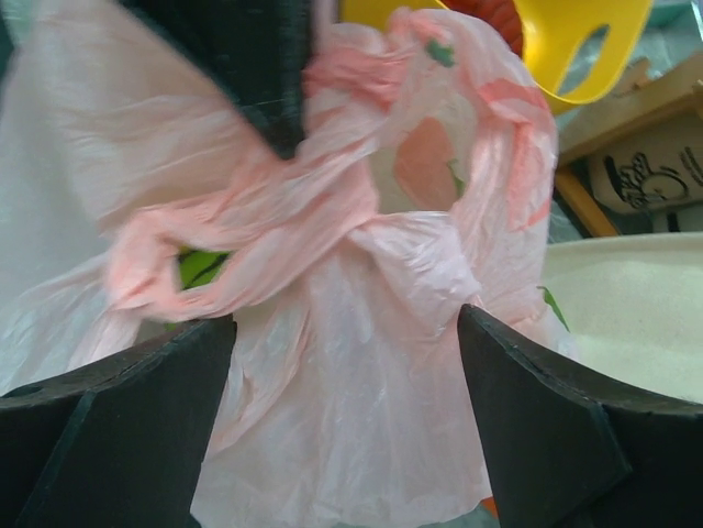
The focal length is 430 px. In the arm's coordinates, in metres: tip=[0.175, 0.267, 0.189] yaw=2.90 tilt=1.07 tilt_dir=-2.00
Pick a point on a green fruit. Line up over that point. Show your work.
Green fruit: at (203, 266)
Where the gripper would land: (344, 315)
Error right in the picture ≈ -0.047 m
Error up in the picture ≈ 0.014 m
Picture right, in the arm's axes = (cos(yaw), sin(yaw)) = (cos(2.90), sin(2.90)) = (-0.971, 0.239)
Picture up, in the arm's axes = (-sin(yaw), cos(yaw)) = (-0.239, -0.971)
Move = error right × picture right + error up × picture up = -0.047 × (-0.971, 0.239) + 0.014 × (-0.239, -0.971) = (0.042, -0.025) m
Goal = tip + move = (0.175, 0.267) + (0.042, -0.025) = (0.217, 0.242) m
Length of the move = √(0.042² + (-0.025)²) = 0.049 m
Lined up before moving (within 0.02 m)? 0.049 ≥ 0.02, so no
